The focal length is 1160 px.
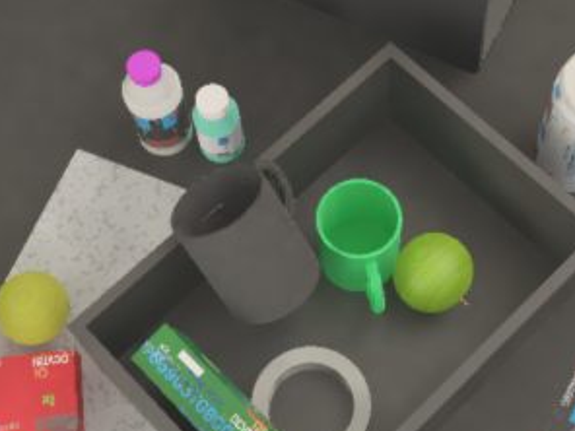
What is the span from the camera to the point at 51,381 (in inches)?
40.60

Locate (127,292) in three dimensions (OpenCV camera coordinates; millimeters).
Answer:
(-134, 64, 969)

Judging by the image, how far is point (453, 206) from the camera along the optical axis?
110.3 centimetres

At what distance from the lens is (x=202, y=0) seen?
3.969 ft

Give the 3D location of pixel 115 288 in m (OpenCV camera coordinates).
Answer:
(-0.143, 0.060, 0.965)

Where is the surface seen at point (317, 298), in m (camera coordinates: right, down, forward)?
(0.028, 0.077, 1.075)

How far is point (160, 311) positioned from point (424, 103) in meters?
0.31

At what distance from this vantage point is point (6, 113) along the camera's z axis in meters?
1.17

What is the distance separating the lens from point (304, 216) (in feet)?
3.63

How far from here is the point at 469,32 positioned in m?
1.07

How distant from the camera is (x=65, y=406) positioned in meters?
1.02

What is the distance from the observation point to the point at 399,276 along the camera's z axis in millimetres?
1024

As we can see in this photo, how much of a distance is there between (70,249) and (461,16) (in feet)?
1.40

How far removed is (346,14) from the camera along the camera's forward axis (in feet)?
3.84
